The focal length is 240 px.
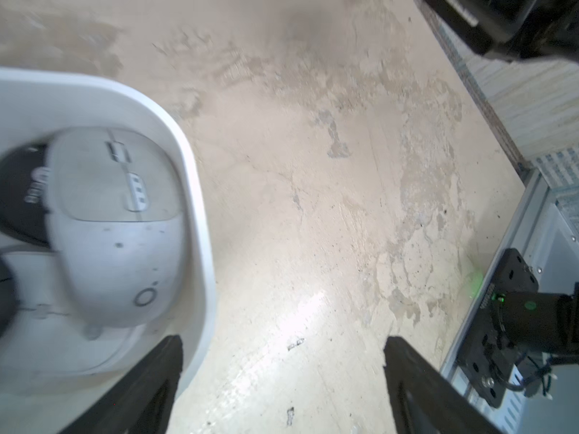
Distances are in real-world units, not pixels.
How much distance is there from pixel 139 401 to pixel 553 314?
398mm

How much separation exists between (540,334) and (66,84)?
18.35 inches

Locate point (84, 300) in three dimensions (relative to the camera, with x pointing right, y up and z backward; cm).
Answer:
(-9.9, -3.8, -11.7)

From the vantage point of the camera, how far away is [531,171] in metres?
0.468

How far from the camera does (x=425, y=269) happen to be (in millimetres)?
293

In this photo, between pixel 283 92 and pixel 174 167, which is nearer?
pixel 174 167

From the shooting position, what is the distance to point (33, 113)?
0.126m

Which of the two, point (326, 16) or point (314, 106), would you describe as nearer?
point (314, 106)

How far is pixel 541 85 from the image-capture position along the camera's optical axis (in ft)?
1.326

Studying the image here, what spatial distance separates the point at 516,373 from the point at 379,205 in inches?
10.55

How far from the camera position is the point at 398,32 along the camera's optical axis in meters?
0.364

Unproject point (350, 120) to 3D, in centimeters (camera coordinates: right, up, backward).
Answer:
(7.1, 10.7, -28.6)

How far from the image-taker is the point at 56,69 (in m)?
0.172

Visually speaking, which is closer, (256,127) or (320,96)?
(256,127)

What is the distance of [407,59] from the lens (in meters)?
0.360

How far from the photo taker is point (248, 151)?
223 millimetres

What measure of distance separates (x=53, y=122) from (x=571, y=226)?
0.762 m
